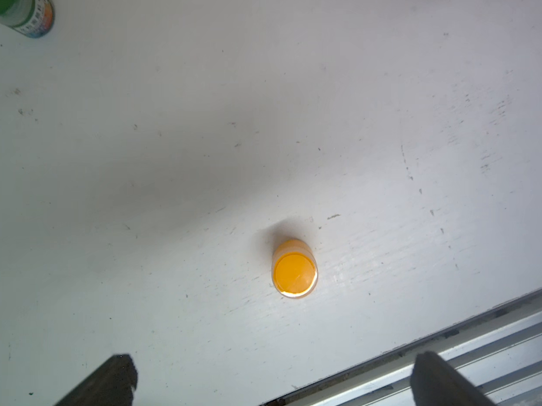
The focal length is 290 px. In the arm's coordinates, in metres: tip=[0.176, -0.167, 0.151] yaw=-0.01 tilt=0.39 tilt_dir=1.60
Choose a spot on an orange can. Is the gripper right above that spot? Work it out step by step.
Orange can: at (293, 269)
Where the gripper would land: (277, 265)
Offset right in the picture: about 0.011 m
Offset up in the picture: about -0.003 m
Picture right, in the arm's axes = (cos(yaw), sin(yaw)) = (cos(-0.01), sin(-0.01)) = (1.000, -0.010)
Picture up, in the arm's axes = (-sin(yaw), cos(yaw)) = (0.010, 1.000)
Move = offset right * picture right + offset up * picture up = 0.011 * (1.000, -0.010) + (-0.003) * (0.010, 1.000) = (0.011, -0.003) m
Goal = tip + move = (0.176, -0.167) + (0.011, -0.003) = (0.187, -0.170) m
Distance to move = sqrt(0.011^2 + (-0.003)^2) = 0.011 m
Lined up (within 0.02 m)? 0.011 < 0.02, so yes
